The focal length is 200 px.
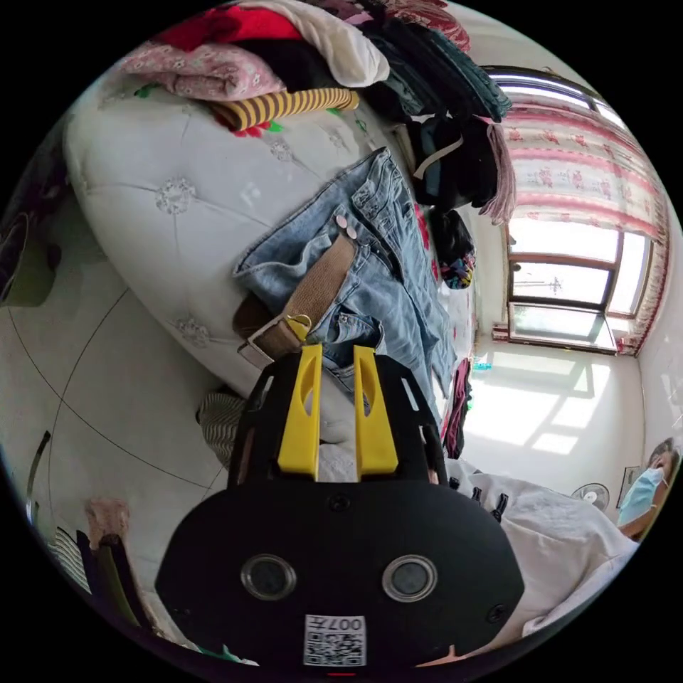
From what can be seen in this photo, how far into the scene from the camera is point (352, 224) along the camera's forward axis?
243 millimetres

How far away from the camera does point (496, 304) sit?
1984 mm

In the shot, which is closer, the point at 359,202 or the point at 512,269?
the point at 359,202

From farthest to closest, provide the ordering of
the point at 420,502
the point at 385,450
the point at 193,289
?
the point at 193,289, the point at 385,450, the point at 420,502

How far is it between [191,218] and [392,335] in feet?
1.000

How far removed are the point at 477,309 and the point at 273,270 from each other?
106.84 inches

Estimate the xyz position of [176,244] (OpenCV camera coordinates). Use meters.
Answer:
(-0.130, -0.080, 0.110)

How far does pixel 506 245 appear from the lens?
156.5 cm

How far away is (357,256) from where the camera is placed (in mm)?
247

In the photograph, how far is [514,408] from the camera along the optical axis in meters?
1.691

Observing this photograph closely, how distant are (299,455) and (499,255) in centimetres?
241.2

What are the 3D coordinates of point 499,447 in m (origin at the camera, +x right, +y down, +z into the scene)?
(1.597, 1.018, 1.549)

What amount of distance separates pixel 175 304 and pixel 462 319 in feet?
4.698

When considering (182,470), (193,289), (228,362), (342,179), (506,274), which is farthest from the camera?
(506,274)

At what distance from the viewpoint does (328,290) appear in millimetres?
182

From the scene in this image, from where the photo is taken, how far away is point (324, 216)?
0.706ft

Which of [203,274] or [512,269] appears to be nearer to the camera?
[203,274]

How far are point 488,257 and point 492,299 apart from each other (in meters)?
0.566

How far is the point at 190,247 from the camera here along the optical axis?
0.118 m

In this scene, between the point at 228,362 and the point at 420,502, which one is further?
the point at 228,362

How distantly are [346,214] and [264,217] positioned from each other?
0.123 meters

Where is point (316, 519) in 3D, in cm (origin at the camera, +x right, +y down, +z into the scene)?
(-0.7, 4.6, 4.2)

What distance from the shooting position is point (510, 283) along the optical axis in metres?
1.880
